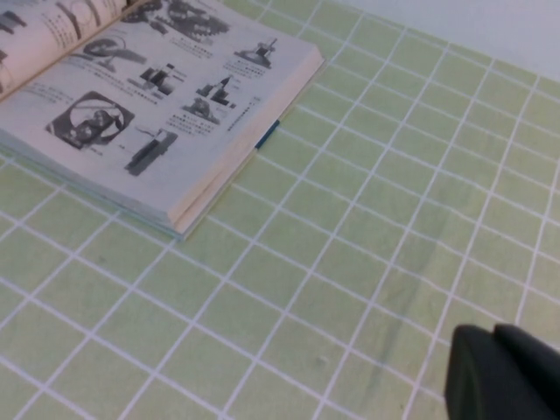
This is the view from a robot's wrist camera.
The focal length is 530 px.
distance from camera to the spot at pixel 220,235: 380 mm
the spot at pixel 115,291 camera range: 344 mm
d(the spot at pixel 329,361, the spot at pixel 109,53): 328 mm
